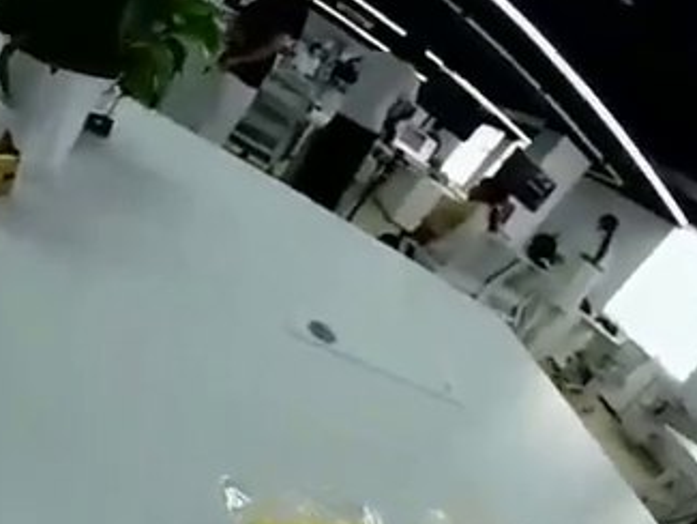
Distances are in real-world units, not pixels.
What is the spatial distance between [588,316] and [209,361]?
486.5 cm

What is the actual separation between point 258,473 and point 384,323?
428 mm

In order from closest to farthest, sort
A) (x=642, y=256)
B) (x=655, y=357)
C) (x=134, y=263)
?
1. (x=134, y=263)
2. (x=655, y=357)
3. (x=642, y=256)

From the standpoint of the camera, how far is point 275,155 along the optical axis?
321.5 centimetres

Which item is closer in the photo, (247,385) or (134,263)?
(247,385)

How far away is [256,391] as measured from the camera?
390 mm

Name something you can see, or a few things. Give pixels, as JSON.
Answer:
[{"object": "white bench", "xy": [33, 381]}]

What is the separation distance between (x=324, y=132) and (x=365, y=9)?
3886 mm

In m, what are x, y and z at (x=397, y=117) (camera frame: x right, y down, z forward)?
(0.265, -0.933, 2.831)

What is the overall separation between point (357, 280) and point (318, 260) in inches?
3.18

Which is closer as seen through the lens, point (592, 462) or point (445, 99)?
point (592, 462)

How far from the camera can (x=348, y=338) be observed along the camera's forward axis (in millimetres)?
590

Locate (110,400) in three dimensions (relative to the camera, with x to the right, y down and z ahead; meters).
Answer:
(-0.177, 0.083, 0.284)

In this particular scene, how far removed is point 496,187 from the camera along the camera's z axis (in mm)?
2590

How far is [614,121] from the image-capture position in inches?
160.31

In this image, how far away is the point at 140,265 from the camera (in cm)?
44.7

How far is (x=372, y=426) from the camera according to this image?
0.44 m

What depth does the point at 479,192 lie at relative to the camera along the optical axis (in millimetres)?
2609
